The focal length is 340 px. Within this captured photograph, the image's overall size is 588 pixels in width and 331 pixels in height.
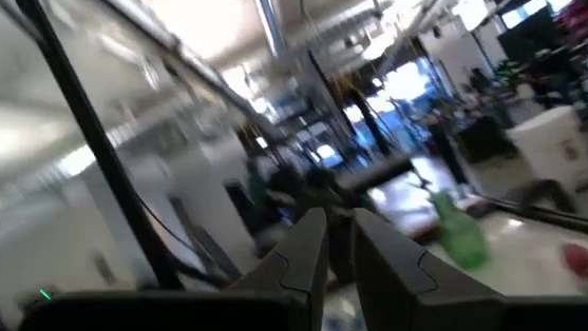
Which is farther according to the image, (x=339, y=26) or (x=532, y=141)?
(x=339, y=26)

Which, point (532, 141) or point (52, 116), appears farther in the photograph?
point (52, 116)

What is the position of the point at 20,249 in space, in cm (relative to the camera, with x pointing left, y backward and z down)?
(335.7, -433.0, 103.2)

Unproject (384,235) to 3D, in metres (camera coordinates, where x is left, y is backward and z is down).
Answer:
(-0.022, -0.083, 0.017)

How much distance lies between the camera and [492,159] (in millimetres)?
4461

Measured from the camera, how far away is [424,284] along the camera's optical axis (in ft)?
0.198

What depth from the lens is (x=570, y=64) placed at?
151.59 inches

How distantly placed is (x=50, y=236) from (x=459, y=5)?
658.2 centimetres

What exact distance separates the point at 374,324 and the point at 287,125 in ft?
16.685

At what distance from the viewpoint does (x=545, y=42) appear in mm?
3835

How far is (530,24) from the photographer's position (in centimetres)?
391.9

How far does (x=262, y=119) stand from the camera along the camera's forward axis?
204.01 inches

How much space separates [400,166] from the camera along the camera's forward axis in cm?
123.5

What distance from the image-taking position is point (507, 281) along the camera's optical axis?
0.475m

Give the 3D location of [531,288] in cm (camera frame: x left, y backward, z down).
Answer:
(-31.1, -43.3, 16.1)

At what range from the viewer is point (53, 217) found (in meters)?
4.690

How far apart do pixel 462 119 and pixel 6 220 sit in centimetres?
613.9

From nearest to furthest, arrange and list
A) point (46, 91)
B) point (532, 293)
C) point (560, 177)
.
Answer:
point (532, 293) < point (560, 177) < point (46, 91)

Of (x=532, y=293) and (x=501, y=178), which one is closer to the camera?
(x=532, y=293)

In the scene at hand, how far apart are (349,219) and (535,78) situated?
4.606 m

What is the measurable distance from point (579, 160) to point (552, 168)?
0.186 metres

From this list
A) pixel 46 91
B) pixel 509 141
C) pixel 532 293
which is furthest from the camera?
pixel 509 141

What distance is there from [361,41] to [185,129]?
9.873ft
